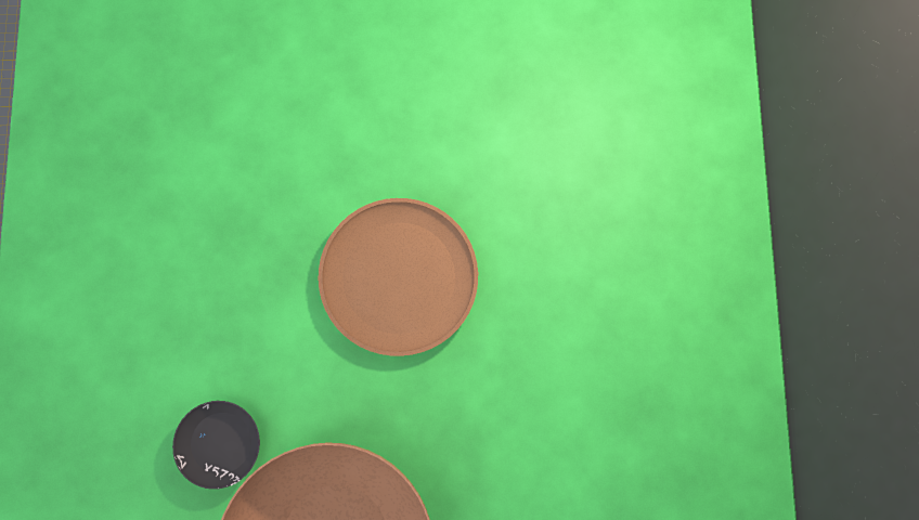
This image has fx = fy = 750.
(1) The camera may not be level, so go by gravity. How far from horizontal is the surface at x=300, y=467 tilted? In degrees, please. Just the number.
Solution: 47
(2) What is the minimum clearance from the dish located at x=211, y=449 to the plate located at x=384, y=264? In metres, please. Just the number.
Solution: 0.104
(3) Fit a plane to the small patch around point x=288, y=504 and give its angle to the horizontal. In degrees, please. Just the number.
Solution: 32
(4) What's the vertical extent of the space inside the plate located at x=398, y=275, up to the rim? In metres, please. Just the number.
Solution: 0.012
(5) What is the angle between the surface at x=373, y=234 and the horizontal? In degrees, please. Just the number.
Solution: 2
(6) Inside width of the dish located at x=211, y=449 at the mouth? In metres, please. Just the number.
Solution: 0.072
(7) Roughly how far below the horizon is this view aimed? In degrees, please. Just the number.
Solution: 80
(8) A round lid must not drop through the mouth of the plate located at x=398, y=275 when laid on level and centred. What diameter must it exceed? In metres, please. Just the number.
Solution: 0.136
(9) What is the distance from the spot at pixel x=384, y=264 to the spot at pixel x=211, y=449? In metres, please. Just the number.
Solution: 0.221
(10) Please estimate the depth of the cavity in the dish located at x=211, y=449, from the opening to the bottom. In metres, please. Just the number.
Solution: 0.015
